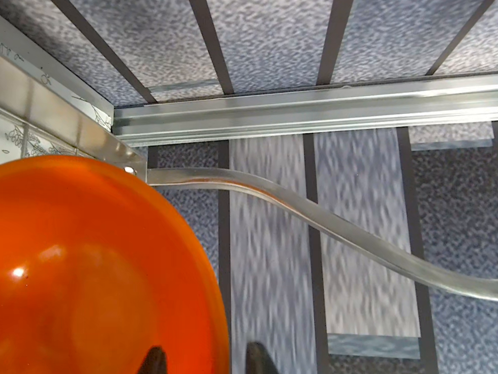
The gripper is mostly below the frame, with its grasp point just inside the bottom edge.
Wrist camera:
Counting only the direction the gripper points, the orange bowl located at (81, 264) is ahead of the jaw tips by 39 mm.
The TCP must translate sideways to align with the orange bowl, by 47 mm left.
